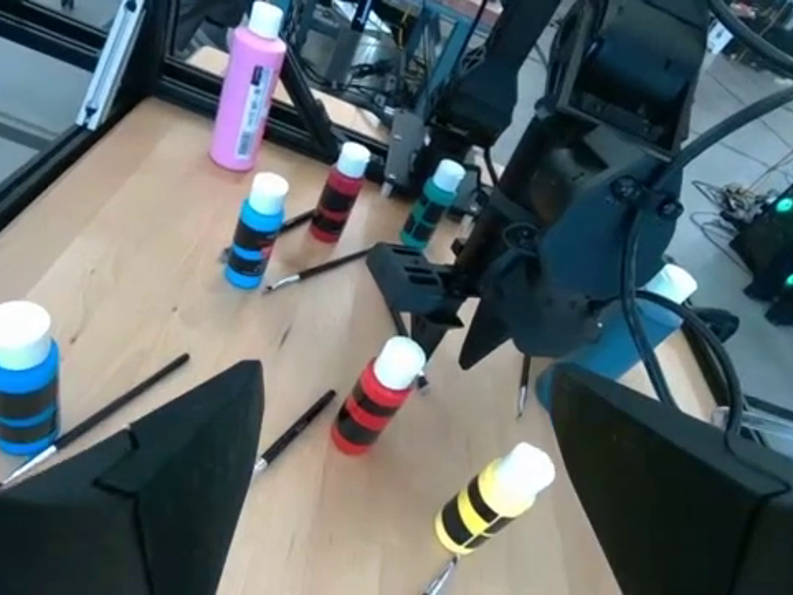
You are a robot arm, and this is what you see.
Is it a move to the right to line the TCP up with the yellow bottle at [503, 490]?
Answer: Yes.
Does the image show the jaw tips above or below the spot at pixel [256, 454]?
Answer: Above.
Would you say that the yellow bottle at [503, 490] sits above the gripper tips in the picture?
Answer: No.
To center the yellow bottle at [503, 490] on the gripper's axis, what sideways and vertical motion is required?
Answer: Right 7.1 cm / down 16.2 cm.
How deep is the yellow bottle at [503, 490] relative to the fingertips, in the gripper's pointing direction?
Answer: 15.6 cm.
